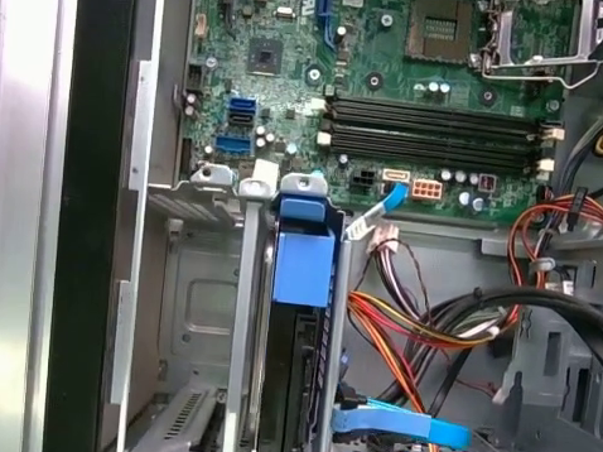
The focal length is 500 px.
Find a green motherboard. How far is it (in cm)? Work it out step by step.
Position in the image: (375, 57)
Edges: (187, 77), (559, 113)
Apparent size = √((559 − 187)² + (113 − 77)²) = 374 px
True size ≈ 24.4 cm
Distance = focal length × true size ÷ apparent size = 500 × 24.4 ÷ 374 = 32.6 cm
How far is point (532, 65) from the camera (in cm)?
31.1
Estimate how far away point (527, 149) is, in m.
0.325
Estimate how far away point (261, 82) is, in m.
0.322
